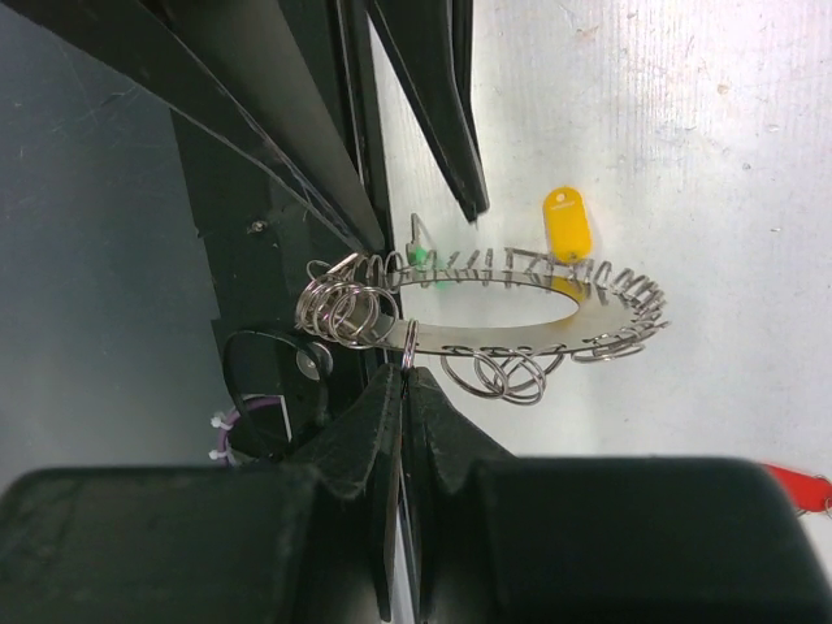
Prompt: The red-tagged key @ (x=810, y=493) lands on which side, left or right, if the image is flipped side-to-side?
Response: left

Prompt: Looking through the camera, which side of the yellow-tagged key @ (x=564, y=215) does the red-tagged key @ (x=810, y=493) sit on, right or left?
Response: right

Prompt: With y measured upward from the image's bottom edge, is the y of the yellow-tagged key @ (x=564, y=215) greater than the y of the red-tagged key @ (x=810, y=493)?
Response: yes

